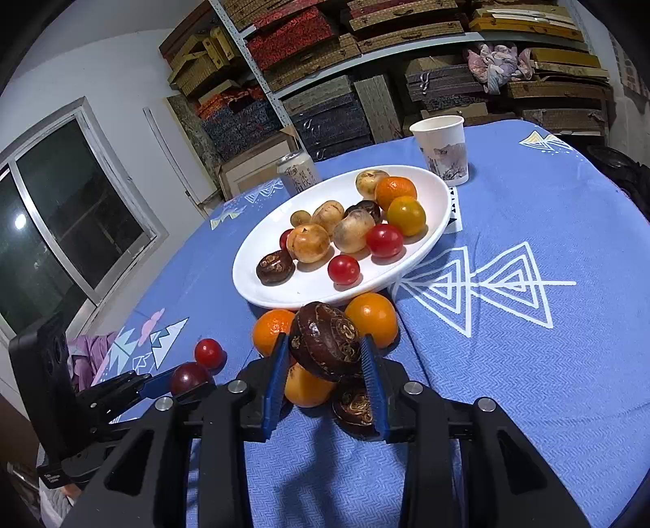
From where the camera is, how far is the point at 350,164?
47.3cm

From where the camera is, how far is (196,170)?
140.2cm

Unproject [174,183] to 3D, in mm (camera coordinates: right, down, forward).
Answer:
(-950, -583, 1275)

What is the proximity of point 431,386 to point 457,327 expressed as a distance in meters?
0.05

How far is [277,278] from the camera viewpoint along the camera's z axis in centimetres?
25.8

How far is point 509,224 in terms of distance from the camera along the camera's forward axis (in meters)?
0.19

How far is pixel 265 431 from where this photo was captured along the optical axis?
0.205ft

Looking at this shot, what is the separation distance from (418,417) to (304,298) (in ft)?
0.58

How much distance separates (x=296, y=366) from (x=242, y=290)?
11.7 centimetres

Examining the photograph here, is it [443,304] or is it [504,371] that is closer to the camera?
[504,371]

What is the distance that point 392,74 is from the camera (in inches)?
37.19

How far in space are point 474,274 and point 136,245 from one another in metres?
1.58

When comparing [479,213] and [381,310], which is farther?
[479,213]

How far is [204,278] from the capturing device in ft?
1.28

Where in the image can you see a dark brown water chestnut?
[325,340]

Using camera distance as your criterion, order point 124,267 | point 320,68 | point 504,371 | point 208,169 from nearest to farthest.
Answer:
point 504,371, point 320,68, point 124,267, point 208,169

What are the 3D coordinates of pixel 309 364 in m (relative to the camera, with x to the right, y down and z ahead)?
(-0.008, 0.041, 0.112)

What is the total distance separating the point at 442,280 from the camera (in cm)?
18.8
